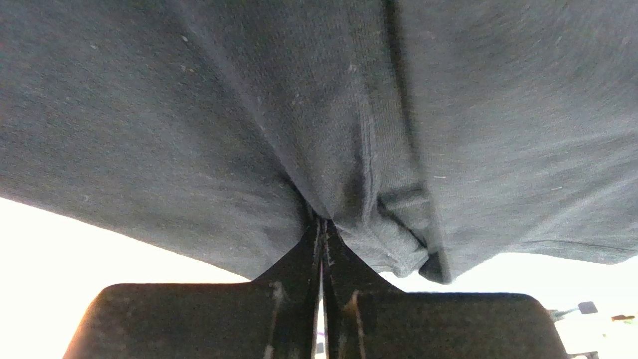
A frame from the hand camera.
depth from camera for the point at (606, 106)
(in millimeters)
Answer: That's 100 mm.
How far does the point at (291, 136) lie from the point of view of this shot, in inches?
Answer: Depth: 4.1 in.
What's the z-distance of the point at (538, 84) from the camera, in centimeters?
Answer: 9.0 cm or so.
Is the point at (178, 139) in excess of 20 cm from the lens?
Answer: No.
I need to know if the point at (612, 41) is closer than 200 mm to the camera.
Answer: Yes.
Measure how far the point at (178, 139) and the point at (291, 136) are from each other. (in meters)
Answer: approx 0.034 m
